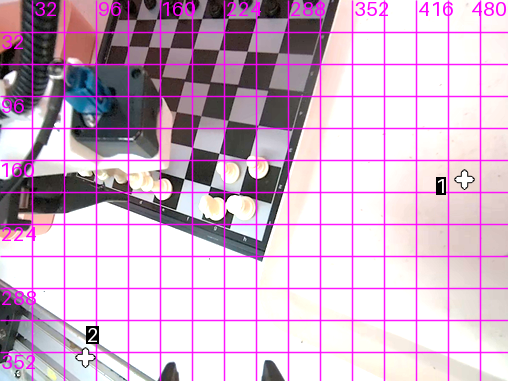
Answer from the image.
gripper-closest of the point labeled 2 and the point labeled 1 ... The point labeled 1.
